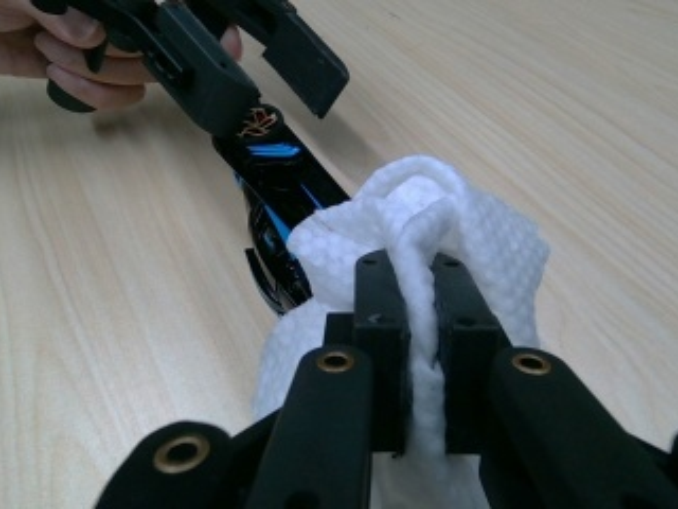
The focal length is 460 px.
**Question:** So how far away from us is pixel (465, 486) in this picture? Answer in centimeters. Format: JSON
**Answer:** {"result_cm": 8.0}

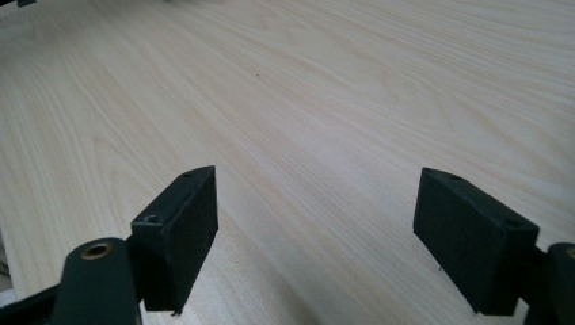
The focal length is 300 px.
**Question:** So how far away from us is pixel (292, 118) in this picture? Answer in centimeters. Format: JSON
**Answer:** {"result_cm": 19.4}

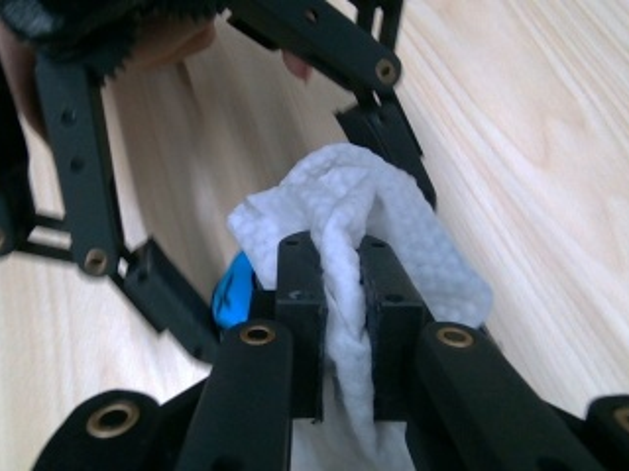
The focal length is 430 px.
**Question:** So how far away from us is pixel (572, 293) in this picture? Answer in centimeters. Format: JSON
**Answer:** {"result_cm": 14.0}

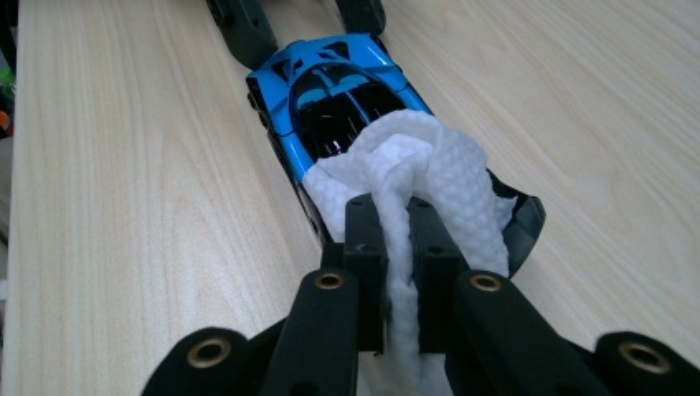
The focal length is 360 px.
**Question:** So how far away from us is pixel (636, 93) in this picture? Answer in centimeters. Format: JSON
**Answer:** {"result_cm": 18.7}

